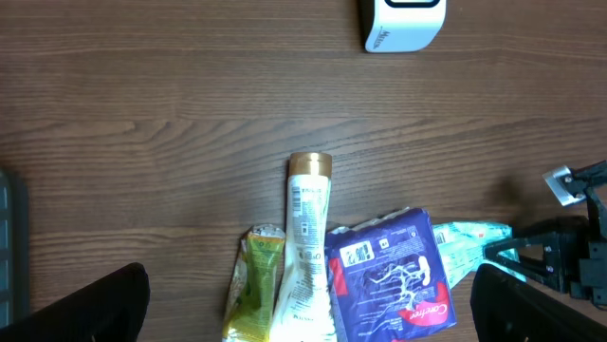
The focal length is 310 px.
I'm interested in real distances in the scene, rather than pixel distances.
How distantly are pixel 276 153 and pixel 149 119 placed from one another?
0.155 meters

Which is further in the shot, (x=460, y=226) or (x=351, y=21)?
(x=351, y=21)

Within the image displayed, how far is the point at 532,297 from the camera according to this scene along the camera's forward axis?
0.231 ft

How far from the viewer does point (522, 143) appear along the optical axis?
1.391 ft

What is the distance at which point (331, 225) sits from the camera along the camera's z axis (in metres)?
0.373

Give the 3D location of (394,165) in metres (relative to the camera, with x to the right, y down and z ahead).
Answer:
(0.114, -0.008, 0.394)

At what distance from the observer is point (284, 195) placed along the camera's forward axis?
1.218 feet

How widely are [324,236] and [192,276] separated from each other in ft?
0.512

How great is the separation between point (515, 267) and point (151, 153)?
43.8 cm

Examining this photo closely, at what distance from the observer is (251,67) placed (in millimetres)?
386

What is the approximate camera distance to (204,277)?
347 mm

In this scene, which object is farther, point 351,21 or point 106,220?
point 351,21

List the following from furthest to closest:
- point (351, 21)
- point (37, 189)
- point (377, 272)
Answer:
point (351, 21), point (37, 189), point (377, 272)

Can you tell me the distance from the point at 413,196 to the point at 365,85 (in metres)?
0.156

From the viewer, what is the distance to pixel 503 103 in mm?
428

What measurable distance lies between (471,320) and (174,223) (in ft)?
1.247

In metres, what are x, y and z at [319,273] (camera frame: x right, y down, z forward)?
(0.014, 0.102, 0.313)

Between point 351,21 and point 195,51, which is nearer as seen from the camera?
point 195,51

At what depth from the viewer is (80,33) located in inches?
14.32

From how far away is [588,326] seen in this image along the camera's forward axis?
6.0 cm

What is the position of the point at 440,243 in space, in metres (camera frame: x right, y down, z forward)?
(0.162, 0.085, 0.367)

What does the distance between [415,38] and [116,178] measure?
1.303 feet

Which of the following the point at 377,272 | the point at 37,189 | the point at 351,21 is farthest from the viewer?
the point at 351,21
